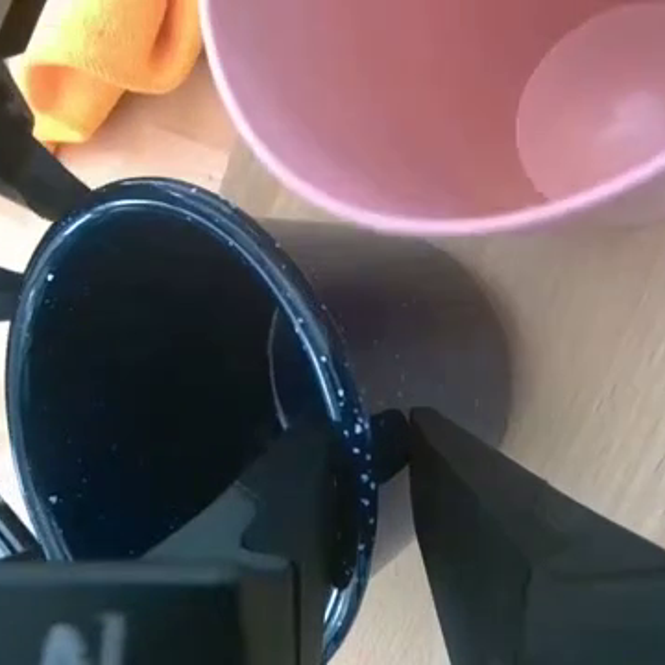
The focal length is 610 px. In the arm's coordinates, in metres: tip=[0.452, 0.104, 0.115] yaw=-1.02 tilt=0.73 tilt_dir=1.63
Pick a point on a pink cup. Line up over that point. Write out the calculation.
Pink cup: at (616, 72)
Where the gripper would land: (537, 389)
Gap right in the image ≈ 0.020 m
Gap up in the image ≈ 0.085 m
Image right, in the arm's axes = (cos(yaw), sin(yaw)) = (cos(-1.02), sin(-1.02)) = (0.523, -0.852)
Image up, in the arm's axes = (-sin(yaw), cos(yaw)) = (0.852, 0.523)
Move = gap right · image right + gap up · image up = 0.020 · (0.523, -0.852) + 0.085 · (0.852, 0.523) = (0.083, 0.027) m
New position = tip + move = (0.452, 0.104) + (0.083, 0.027) = (0.535, 0.131) m
Length of the move = √(0.083² + 0.027²) = 0.087 m
Lined up to begin with (within 0.02 m)? 0.087 ≥ 0.02, so no
